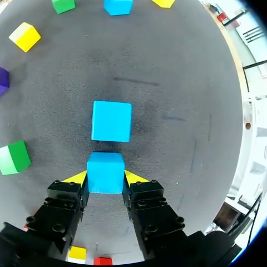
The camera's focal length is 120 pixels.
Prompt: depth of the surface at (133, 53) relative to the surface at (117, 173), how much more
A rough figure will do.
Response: The surface at (133, 53) is farther from the camera than the surface at (117, 173) by 28 mm.

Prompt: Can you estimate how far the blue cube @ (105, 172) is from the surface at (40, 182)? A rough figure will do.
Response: The surface at (40, 182) and the blue cube @ (105, 172) sit about 93 mm from each other.

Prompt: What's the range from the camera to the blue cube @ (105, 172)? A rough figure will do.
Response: From the viewpoint of this photo, the blue cube @ (105, 172) is 84 mm away.

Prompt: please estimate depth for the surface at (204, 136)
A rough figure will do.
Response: Judging by eye, the surface at (204, 136) is 152 mm from the camera.

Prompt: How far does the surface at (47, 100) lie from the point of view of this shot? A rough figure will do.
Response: From the lens, the surface at (47, 100) is about 95 mm away.

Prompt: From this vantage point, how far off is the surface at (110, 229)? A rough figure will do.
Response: The depth of the surface at (110, 229) is 127 mm.

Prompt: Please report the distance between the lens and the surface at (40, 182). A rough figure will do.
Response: The camera is separated from the surface at (40, 182) by 98 mm.

